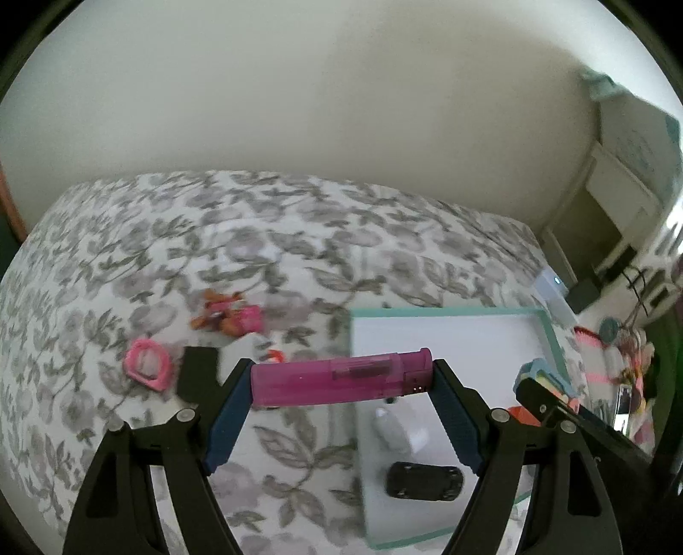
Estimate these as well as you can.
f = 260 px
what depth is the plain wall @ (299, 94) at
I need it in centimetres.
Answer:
35.2 cm
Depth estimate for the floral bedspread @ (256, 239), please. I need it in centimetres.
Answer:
32.3 cm
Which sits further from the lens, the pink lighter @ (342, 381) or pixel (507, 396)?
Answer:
pixel (507, 396)
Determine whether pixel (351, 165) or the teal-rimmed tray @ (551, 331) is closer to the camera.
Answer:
the teal-rimmed tray @ (551, 331)
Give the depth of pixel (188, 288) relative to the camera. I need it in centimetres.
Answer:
27.9 cm
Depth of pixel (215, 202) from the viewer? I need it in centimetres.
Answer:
37.6 cm
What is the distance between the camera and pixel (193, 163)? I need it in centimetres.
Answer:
43.8 cm
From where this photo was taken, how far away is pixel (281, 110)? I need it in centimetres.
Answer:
37.5 cm
